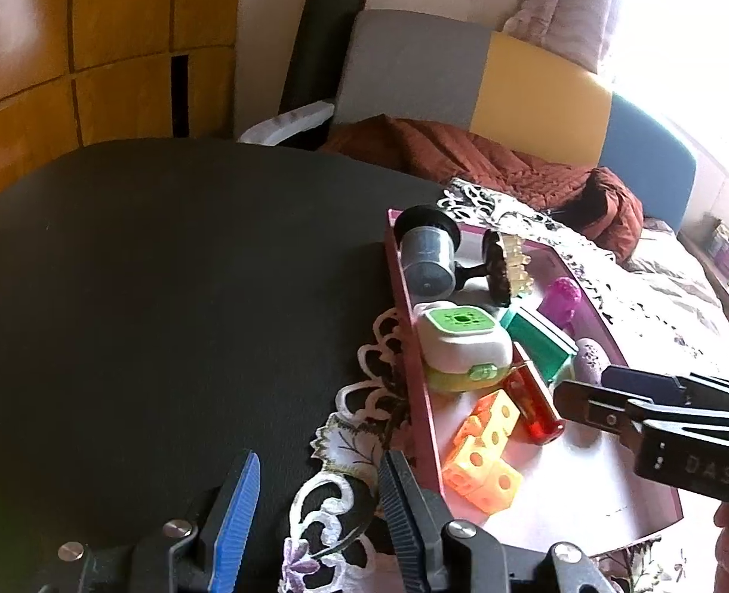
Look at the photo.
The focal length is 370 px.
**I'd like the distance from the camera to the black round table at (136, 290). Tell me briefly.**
Roughly 9.6 inches.

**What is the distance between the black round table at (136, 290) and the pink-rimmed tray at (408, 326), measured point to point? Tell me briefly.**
The distance is about 8.0 inches.

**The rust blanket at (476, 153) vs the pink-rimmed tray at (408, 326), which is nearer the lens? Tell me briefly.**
That would be the pink-rimmed tray.

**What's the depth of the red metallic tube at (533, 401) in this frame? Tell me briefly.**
The camera is 8.0 inches from the red metallic tube at (533, 401).

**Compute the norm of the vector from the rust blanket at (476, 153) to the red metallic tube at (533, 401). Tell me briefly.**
Approximately 28.2 inches.

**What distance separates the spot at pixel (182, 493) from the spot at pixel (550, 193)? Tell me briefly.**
It comes to 31.6 inches.

